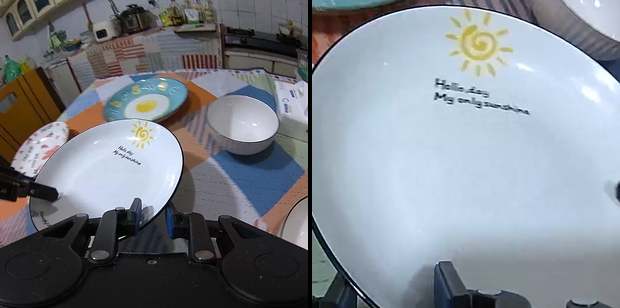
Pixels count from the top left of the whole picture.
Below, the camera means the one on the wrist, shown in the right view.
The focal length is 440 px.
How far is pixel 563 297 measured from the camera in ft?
0.592

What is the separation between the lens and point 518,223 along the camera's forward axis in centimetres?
19.1

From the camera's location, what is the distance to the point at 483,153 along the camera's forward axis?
0.654 ft

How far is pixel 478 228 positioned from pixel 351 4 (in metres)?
0.188

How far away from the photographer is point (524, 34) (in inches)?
8.94

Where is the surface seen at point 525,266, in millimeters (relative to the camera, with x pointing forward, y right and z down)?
(181, 26, 48)

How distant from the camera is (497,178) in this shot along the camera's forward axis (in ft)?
0.647

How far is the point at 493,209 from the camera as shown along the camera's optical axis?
189mm

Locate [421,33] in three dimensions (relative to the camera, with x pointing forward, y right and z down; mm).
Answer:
(206, -21, -59)

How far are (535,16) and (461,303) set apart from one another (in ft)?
0.924

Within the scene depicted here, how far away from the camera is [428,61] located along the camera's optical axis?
20.4 cm

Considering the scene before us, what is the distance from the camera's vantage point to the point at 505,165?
202 millimetres

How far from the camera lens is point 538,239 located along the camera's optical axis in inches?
7.52

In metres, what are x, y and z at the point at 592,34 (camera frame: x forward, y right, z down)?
(0.302, 0.095, -0.087)
